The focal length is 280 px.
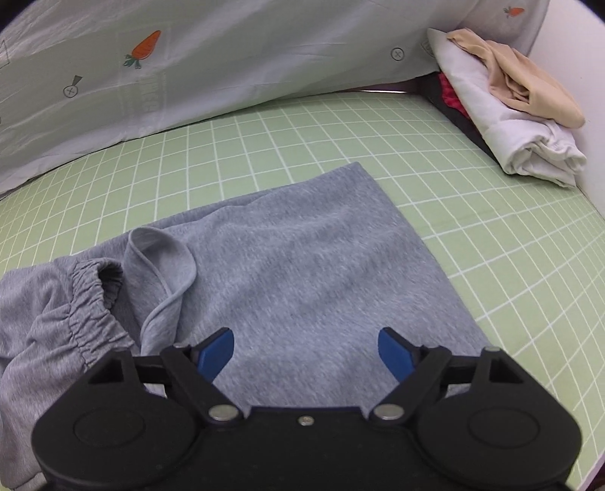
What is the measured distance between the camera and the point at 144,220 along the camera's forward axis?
26.6cm

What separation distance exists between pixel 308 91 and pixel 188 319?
1.405 feet

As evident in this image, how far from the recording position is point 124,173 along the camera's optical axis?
1.042ft

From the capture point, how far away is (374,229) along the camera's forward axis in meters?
0.25

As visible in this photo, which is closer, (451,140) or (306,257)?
(306,257)

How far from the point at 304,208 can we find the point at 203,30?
31.3cm

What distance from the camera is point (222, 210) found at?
25.6 cm

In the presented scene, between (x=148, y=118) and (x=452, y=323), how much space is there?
19.93 inches

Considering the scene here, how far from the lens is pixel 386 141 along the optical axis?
371 millimetres

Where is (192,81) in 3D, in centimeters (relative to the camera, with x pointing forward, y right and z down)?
(34.3, -18.0, -27.8)

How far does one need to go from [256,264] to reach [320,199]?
0.306ft

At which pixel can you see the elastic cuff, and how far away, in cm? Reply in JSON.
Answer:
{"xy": [91, 298], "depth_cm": 15.1}

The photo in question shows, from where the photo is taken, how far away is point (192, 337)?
0.18m

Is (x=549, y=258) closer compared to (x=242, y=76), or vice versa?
(x=549, y=258)

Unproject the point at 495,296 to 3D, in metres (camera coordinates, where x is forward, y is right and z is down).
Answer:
(0.226, 0.179, 0.034)

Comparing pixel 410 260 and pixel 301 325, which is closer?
pixel 301 325

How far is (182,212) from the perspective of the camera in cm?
25.4

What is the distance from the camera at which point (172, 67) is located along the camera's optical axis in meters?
0.31
